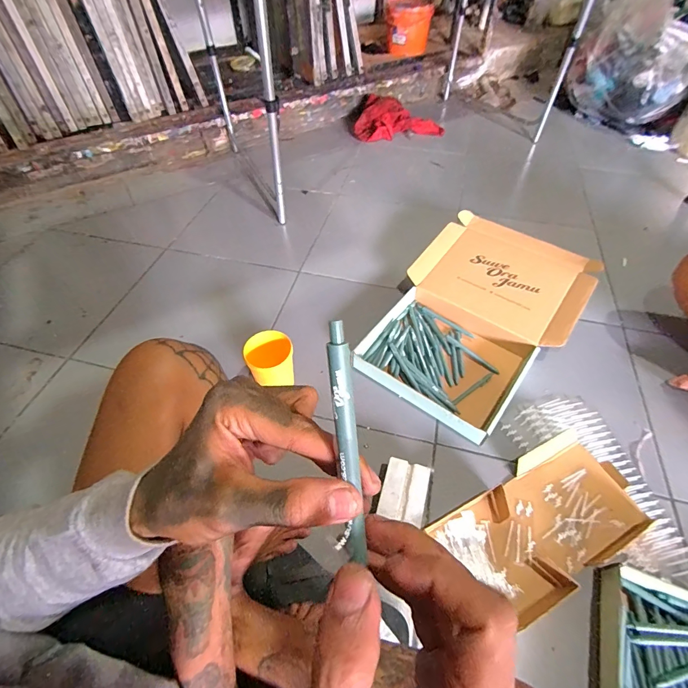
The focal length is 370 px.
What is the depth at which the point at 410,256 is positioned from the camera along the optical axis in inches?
38.16

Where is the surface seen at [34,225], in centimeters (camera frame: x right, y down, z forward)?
(-90.8, -34.6, 107.3)

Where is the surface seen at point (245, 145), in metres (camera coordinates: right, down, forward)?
(-0.379, -0.763, 1.408)

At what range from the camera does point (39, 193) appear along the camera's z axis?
3.717ft

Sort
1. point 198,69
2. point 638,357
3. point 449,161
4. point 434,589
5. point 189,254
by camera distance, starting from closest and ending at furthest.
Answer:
point 434,589 < point 638,357 < point 189,254 < point 449,161 < point 198,69

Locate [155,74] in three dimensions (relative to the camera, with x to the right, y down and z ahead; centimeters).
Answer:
(-61.6, -88.2, 119.8)

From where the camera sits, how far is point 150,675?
1.176 feet

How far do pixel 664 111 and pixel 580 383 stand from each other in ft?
4.010

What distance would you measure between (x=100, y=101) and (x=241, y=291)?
0.861 meters

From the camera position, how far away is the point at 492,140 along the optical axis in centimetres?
139.7

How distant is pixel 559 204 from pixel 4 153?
183.3 cm

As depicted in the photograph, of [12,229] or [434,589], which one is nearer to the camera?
[434,589]

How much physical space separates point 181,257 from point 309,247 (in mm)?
352

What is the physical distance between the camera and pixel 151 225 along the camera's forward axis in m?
1.080

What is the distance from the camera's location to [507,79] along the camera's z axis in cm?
173.6

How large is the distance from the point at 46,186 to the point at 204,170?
1.552 feet

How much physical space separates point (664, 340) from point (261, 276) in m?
0.977

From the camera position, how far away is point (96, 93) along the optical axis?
1163mm

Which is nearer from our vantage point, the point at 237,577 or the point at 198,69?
the point at 237,577

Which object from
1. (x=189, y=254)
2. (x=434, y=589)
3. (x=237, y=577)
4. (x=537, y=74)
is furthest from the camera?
(x=537, y=74)

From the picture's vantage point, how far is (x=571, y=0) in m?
1.776

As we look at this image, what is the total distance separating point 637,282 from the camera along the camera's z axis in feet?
3.106

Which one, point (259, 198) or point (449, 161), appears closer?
point (259, 198)
